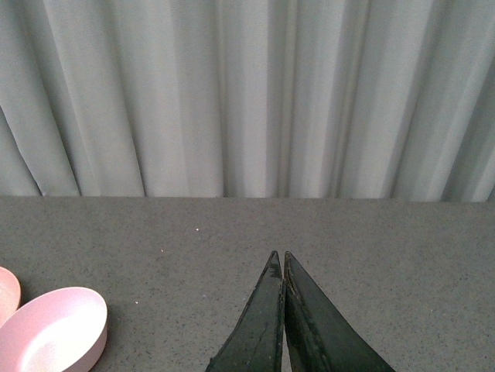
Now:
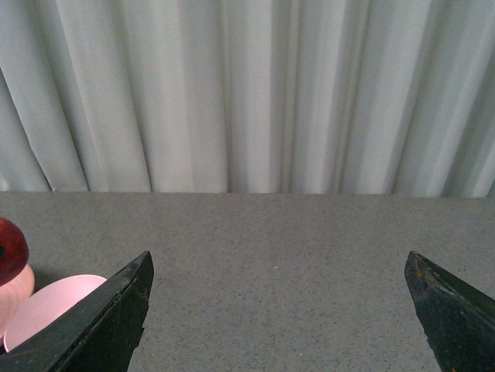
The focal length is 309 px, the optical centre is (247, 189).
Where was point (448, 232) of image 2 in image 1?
[448, 239]
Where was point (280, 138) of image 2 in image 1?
[277, 141]
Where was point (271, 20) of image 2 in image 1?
[268, 20]
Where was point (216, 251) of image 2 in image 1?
[211, 259]
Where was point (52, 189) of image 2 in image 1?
[43, 193]
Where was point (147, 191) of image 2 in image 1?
[140, 195]
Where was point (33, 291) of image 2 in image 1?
[19, 304]
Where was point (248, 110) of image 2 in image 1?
[244, 112]
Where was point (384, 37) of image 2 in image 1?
[384, 38]
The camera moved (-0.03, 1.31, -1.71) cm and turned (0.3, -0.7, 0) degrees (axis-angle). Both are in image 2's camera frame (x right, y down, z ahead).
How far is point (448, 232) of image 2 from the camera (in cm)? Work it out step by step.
Match in image 1: (448, 239)
Lens distortion: small
Corrected for the turn = (448, 239) rotated by (-0.3, 0.7, 0) degrees = (454, 241)
Parallax in y = 241 - 232 = 9 px, too small to triangulate
Depth ~ 57.4 cm
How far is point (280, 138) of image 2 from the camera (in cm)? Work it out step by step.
Match in image 1: (277, 141)
Lens distortion: small
Corrected for the turn = (277, 141) rotated by (-0.3, 0.7, 0) degrees = (281, 143)
Parallax in y = 143 - 138 = 5 px, too small to triangulate
Depth ~ 65.4 cm
